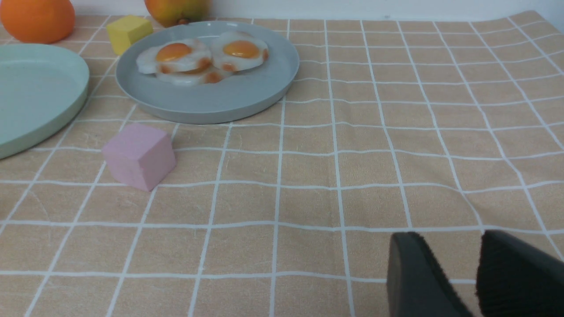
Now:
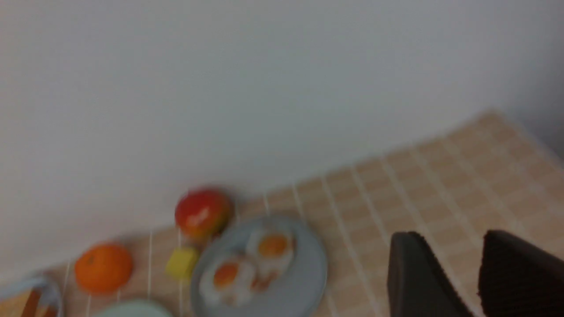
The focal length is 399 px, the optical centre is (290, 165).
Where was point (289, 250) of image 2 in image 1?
[258, 58]
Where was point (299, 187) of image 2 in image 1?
[294, 22]
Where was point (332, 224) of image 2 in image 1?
[318, 54]
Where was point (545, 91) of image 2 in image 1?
out of view
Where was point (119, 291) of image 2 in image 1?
[46, 45]
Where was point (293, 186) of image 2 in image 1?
[288, 20]
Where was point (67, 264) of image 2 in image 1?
out of view
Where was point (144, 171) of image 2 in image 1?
out of view
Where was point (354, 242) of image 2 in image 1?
[335, 71]
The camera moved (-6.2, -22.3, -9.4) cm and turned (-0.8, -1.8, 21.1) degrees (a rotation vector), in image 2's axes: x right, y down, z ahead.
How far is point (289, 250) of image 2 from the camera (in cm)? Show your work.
In image 1: (258, 58)
Lens distortion: small
Corrected for the turn = (258, 58) rotated by (0.8, 1.8, -21.1) degrees = (233, 69)
Shift in y = 69 − 250 = -181 px
Pixels from centre = 69 − 165 = -96 px
Depth = (focal length × move down − pixels from centre × move ahead) ÷ shift = (399 × (-22.3) − (-96) × (-9.4)) ÷ (-181) = (-8897.7 − 902.4) ÷ (-181) = -9800.1 ÷ (-181) = 54.1 cm
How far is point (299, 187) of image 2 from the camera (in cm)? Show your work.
In image 1: (294, 22)
Lens distortion: small
Corrected for the turn = (294, 22) rotated by (0.8, 1.8, -21.1) degrees = (253, 22)
Shift in y = 22 − 187 = -165 px
Pixels from centre = 22 − 165 = -143 px
Depth = (focal length × move down − pixels from centre × move ahead) ÷ shift = (399 × (-22.3) − (-143) × (-9.4)) ÷ (-165) = (-8897.7 − 1344.2) ÷ (-165) = -10241.9 ÷ (-165) = 62.1 cm
